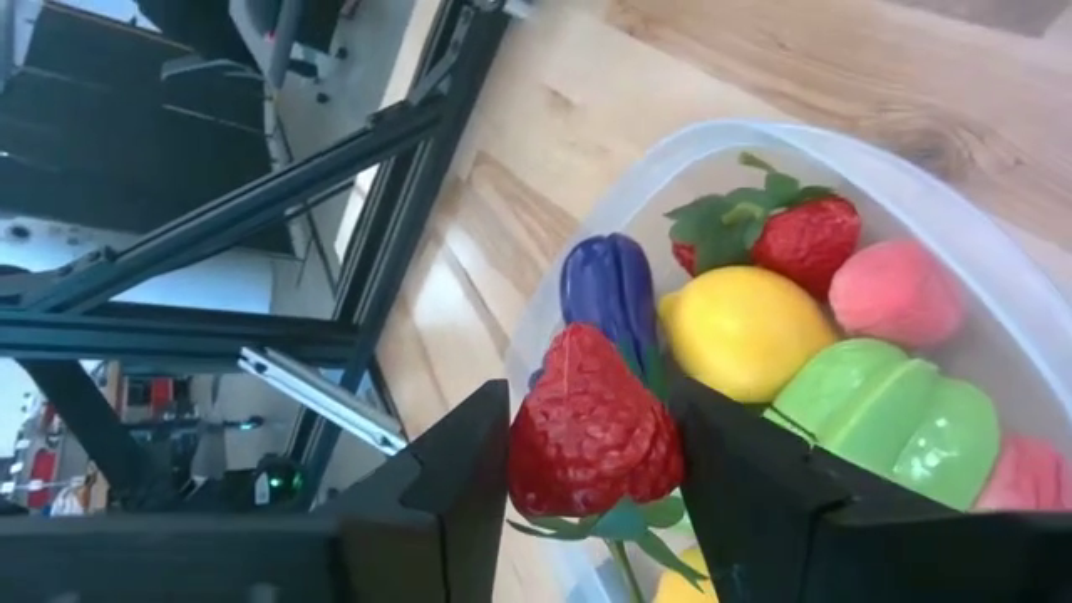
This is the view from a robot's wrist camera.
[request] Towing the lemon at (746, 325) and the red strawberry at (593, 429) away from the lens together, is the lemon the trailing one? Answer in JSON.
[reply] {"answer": "no"}
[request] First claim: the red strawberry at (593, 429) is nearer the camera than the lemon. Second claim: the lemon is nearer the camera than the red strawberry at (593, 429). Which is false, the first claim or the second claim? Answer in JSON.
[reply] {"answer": "the second claim"}
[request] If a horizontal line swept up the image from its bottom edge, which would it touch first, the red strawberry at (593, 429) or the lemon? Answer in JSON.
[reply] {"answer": "the red strawberry"}
